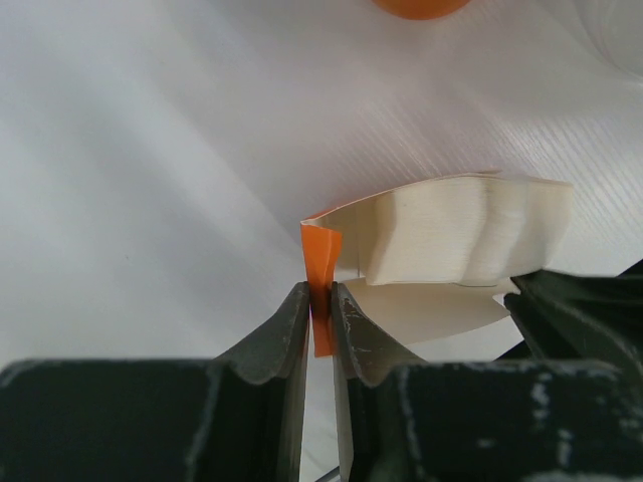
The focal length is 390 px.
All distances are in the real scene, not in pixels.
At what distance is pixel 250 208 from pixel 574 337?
0.204 meters

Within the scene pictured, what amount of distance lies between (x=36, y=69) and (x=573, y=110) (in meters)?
0.355

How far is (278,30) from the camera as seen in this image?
0.810 feet

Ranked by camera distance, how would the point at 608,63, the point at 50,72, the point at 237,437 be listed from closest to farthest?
the point at 237,437 → the point at 608,63 → the point at 50,72

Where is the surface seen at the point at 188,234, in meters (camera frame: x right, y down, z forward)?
(-0.099, -0.007, 0.284)

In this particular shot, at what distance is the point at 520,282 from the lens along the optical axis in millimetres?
185

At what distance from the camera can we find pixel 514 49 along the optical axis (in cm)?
24.1

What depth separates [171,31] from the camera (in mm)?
251

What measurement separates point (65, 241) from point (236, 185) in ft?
0.461

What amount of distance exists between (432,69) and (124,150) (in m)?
0.215

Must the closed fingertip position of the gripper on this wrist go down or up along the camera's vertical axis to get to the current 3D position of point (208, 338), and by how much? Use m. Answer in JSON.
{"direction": "down", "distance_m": 0.056}

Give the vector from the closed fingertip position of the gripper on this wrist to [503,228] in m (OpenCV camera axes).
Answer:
(0.077, -0.024, 0.015)

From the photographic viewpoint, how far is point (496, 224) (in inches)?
6.44

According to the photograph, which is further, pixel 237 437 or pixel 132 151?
pixel 132 151

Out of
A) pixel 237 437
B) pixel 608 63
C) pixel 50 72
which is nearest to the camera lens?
pixel 237 437

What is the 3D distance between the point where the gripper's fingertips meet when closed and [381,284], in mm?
36

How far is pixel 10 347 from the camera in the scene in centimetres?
32.0

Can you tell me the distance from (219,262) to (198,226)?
3.0 cm

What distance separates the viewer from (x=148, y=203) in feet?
0.921

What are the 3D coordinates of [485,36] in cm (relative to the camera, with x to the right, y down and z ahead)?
(9.9, -12.8, 24.0)

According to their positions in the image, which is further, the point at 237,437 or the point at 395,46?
the point at 395,46

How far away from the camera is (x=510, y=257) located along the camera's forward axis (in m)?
0.171

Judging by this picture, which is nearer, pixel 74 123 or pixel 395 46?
pixel 395 46

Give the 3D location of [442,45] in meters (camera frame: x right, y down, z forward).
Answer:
(0.073, -0.124, 0.243)

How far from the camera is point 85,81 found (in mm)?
263

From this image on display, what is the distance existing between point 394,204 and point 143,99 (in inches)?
7.84

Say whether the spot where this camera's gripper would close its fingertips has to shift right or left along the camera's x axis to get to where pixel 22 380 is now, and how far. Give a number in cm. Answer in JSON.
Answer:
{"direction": "left", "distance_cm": 2.4}
